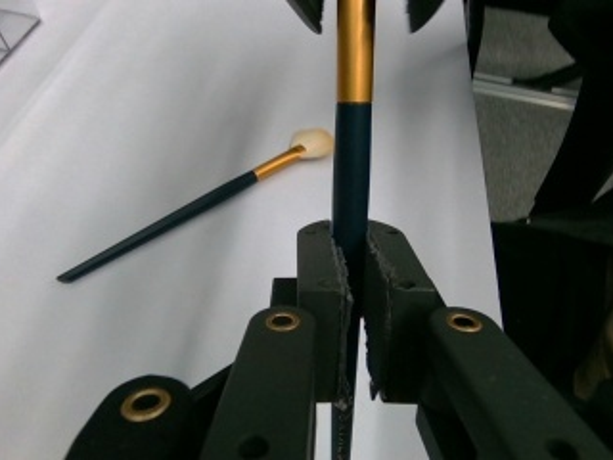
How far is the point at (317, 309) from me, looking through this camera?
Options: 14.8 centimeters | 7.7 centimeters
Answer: 7.7 centimeters
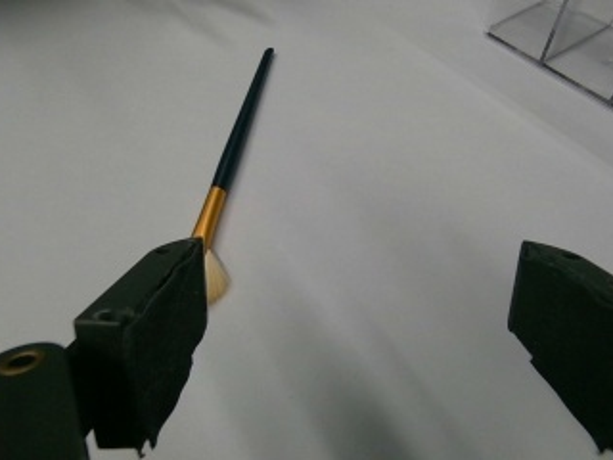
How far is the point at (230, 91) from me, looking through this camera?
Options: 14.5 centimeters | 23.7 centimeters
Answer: 23.7 centimeters
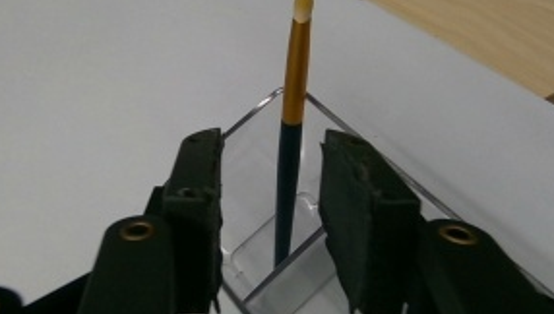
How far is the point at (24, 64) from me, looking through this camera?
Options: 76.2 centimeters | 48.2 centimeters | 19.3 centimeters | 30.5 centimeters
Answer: 30.5 centimeters
